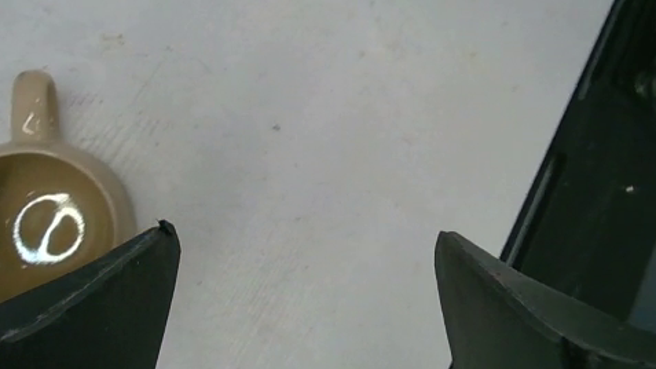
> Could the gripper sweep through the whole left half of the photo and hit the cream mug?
yes
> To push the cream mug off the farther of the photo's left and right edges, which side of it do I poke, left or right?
left
